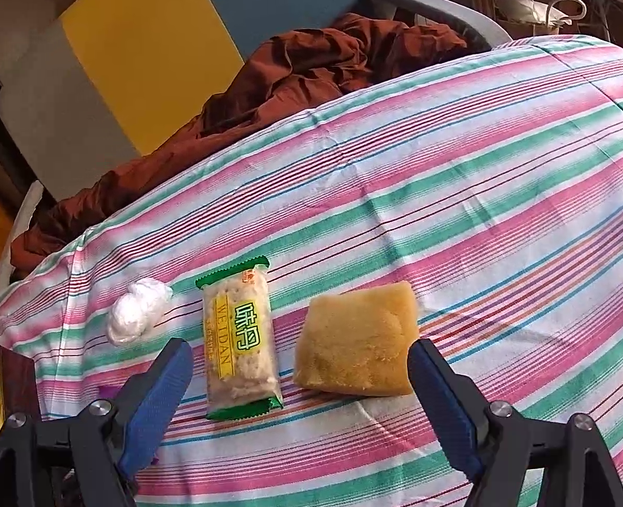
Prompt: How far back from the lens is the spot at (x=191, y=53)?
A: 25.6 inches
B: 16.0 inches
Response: A

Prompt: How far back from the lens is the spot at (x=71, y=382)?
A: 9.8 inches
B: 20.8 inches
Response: A

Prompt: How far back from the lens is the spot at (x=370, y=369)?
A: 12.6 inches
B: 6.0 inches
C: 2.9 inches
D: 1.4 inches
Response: B

